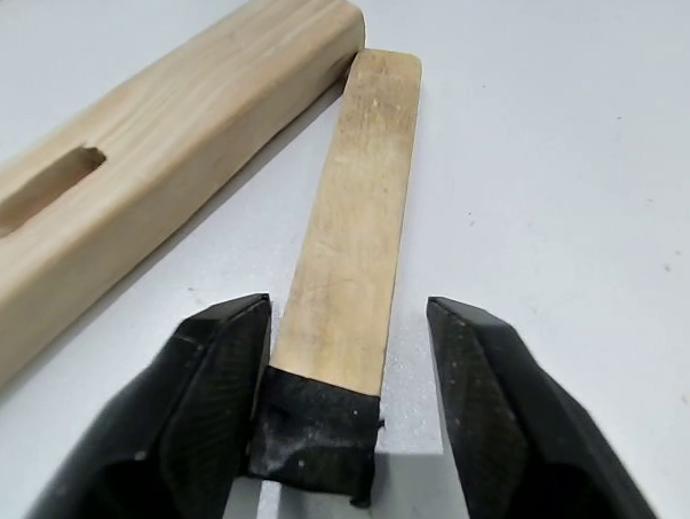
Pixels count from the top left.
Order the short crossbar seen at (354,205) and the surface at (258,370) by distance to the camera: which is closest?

the surface at (258,370)

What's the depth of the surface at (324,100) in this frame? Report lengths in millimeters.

155 mm

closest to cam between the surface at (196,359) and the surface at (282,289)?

the surface at (196,359)

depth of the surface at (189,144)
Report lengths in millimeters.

107 mm

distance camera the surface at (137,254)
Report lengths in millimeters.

107 mm

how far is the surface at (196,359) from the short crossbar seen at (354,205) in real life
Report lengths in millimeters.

66 mm

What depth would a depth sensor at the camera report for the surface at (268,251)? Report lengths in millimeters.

117 mm

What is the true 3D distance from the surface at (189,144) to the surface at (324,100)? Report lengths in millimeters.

70 mm

